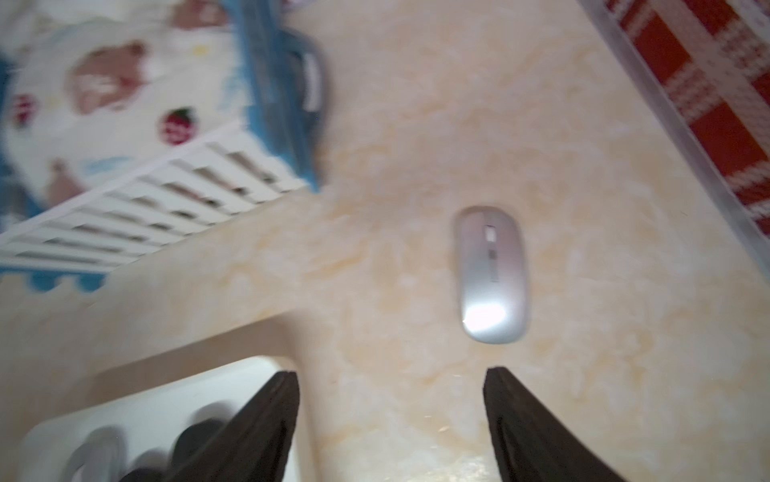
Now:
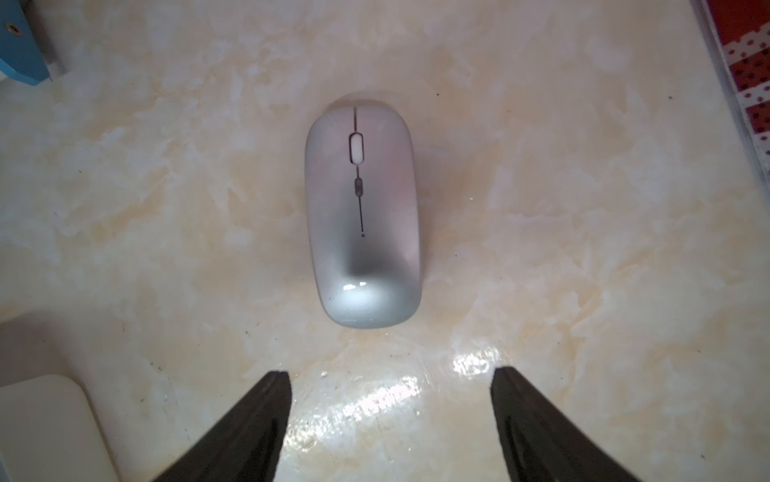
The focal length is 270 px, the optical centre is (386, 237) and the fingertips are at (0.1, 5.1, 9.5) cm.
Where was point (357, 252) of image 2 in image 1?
[489, 291]
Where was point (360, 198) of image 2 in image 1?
[493, 260]
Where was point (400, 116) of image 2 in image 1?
[510, 216]
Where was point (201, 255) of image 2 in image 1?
[383, 289]
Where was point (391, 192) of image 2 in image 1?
[510, 258]
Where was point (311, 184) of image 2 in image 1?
[461, 251]
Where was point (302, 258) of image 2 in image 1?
[446, 295]
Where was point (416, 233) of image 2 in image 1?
[522, 285]
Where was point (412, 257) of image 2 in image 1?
[521, 299]
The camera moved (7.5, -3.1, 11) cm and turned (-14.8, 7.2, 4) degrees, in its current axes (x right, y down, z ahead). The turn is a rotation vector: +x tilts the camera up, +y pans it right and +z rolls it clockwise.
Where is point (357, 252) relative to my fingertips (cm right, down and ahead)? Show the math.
Match in image 1: (489, 291)
Lens distortion: small
With the camera's turn undone = (489, 291) rotated by (14.8, -7.2, -4) degrees = (451, 214)
Shift in x = 451 − 357 = 94 px
Pixels from centre = 451 − 386 = 65 px
Depth = (focal length × move right − pixels from centre × move ahead) ÷ shift = (270 × 7.5 − 65 × 11) ÷ 94 = (2025 − 715) ÷ 94 = 1310 ÷ 94 = 13.9 cm
Right of the camera = (x − centre x) × depth ÷ focal length = (357 − 386) × 13.9 ÷ 270 = -1.5 cm
Down from the camera = (y − centre y) × depth ÷ focal length = (252 − 237) × 13.9 ÷ 270 = 0.8 cm
From the fingertips = (right, down, depth) − fingertips = (-1.5, 0.8, 13.9) − (0.1, 5.1, 9.5) = (-1.6, -4.3, 4.4) cm
Between the fingers? no
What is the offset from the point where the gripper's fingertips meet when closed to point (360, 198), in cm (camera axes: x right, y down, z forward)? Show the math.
Match in image 1: (493, 260)
Lens distortion: small
With the camera's turn undone = (493, 260) rotated by (14.8, -7.2, -4) degrees = (455, 184)
Shift in x = 455 − 360 = 95 px
Pixels from centre = 455 − 386 = 69 px
Depth = (focal length × move right − pixels from centre × move ahead) ÷ shift = (270 × 7.5 − 69 × 11) ÷ 95 = (2025 − 759) ÷ 95 = 1266 ÷ 95 = 13.3 cm
Right of the camera = (x − centre x) × depth ÷ focal length = (360 − 386) × 13.3 ÷ 270 = -1.3 cm
Down from the camera = (y − centre y) × depth ÷ focal length = (198 − 237) × 13.3 ÷ 270 = -1.9 cm
From the fingertips = (right, down, depth) − fingertips = (-1.3, -1.9, 13.3) − (0.1, 5.1, 9.5) = (-1.4, -7.0, 3.8) cm
Between the fingers? no
